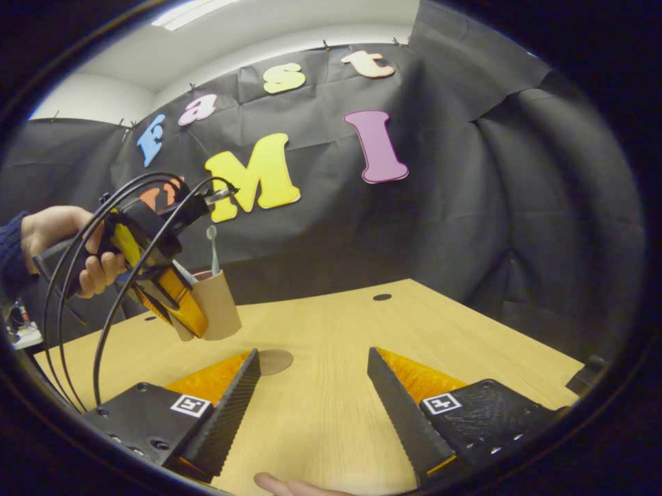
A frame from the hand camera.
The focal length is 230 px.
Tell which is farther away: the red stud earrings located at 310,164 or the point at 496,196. Not found
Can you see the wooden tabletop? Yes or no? Yes
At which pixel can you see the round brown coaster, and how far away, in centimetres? 277,359, 32.9 cm
